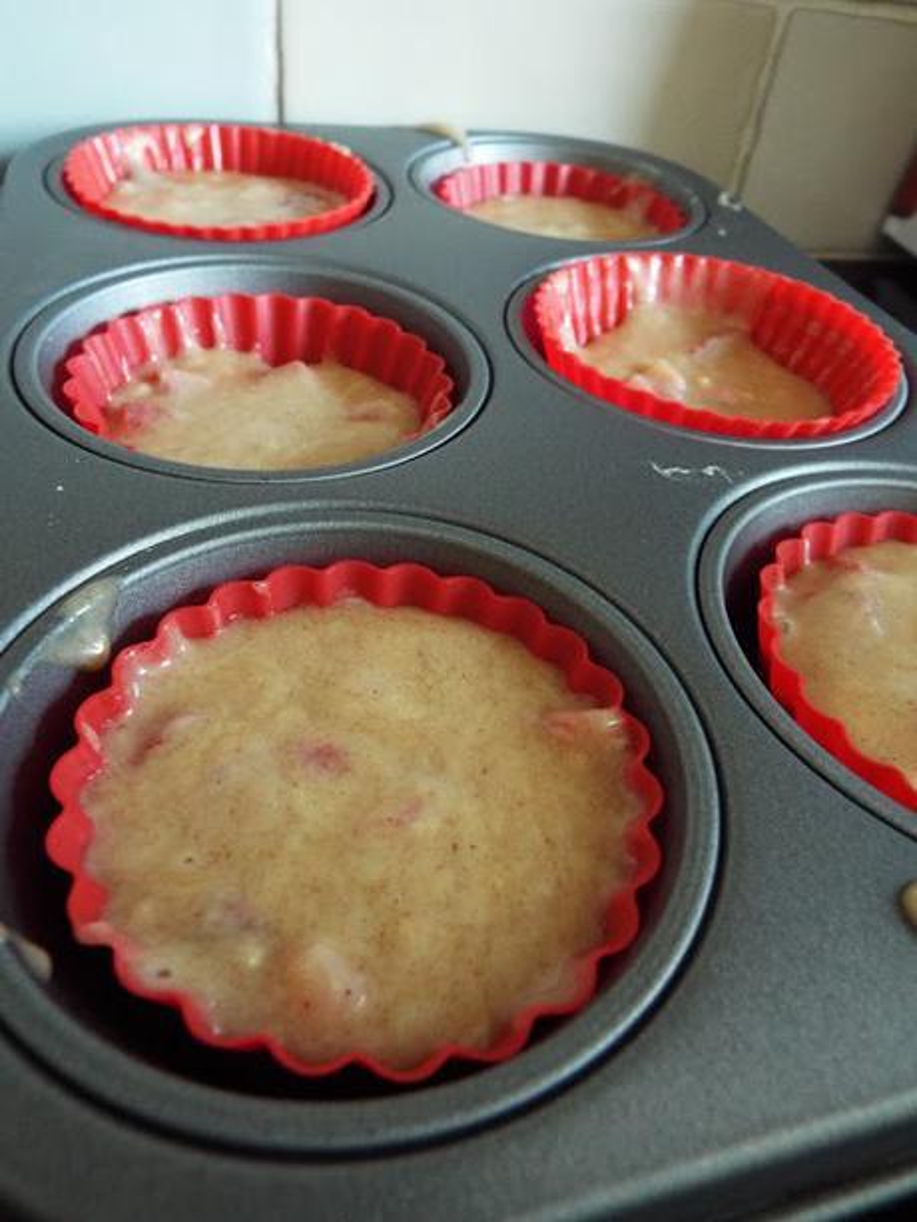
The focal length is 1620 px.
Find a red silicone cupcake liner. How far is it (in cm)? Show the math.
Pixel: (383, 597)
Endpoints: (54, 788), (646, 752)
Apparent size = √((646 − 54)² + (788 − 752)²) = 593 px
Real size ≈ 7.5 cm
Depth = focal length × real size / apparent size = 1620 × 7.5 / 593 = 20.5 cm
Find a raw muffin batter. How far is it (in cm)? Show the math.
Pixel: (361, 828)
Endpoints: (86, 812), (620, 840)
Apparent size = √((620 − 86)² + (840 − 812)²) = 535 px
Real size ≈ 6.2 cm
Depth = focal length × real size / apparent size = 1620 × 6.2 / 535 = 18.8 cm
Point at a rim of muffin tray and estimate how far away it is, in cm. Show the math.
Pixel: (244, 280)
Endpoints: (16, 343), (487, 359)
Apparent size = √((487 − 16)² + (359 − 343)²) = 471 px
Real size ≈ 7.3 cm
Depth = focal length × real size / apparent size = 1620 × 7.3 / 471 = 25.1 cm
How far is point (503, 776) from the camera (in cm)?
19.5
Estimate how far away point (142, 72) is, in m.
0.295
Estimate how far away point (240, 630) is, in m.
0.210
